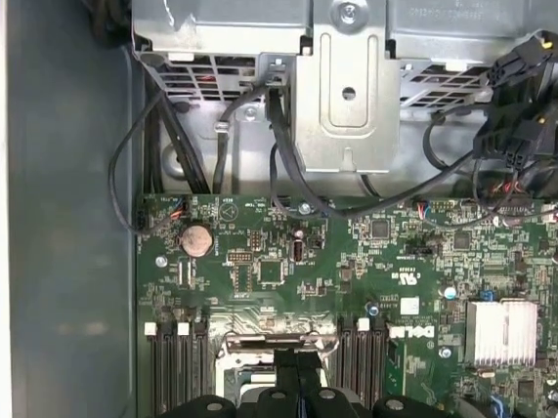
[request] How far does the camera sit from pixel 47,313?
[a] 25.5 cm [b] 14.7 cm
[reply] [b]
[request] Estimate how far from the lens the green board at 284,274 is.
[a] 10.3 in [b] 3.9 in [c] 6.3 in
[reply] [a]
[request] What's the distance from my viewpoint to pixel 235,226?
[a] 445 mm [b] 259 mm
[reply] [b]
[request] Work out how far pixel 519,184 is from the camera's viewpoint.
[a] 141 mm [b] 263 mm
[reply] [b]
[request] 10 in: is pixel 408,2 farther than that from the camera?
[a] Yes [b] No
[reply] [b]
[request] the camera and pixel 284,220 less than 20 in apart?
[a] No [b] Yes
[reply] [b]
